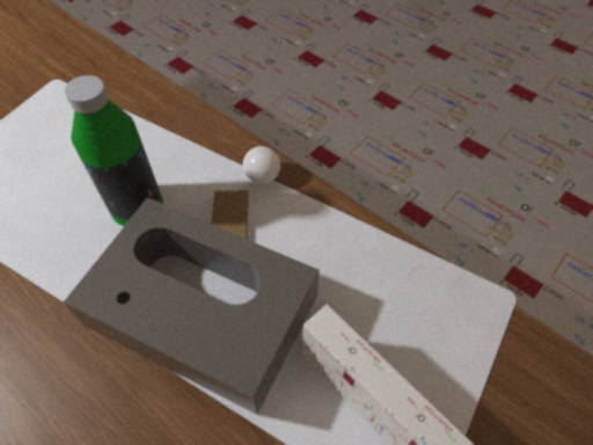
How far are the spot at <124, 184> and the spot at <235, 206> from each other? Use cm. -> 11.4
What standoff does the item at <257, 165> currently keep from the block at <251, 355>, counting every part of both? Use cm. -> 8.5
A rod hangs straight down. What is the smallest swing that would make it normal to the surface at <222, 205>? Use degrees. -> 0
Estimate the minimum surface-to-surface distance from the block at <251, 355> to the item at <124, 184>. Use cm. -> 1.1
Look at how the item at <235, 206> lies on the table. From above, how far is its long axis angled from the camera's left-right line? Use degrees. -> 89
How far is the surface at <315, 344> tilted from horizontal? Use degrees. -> 89
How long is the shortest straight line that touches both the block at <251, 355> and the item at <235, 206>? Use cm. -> 0.6
